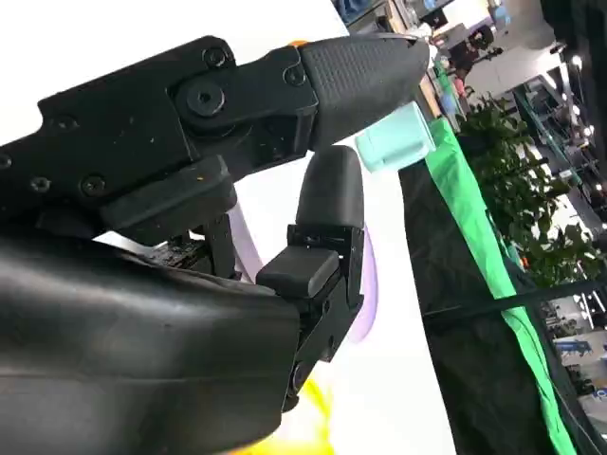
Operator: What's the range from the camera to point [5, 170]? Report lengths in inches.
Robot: 2.1 inches.
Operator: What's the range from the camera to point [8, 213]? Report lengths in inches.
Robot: 2.2 inches.
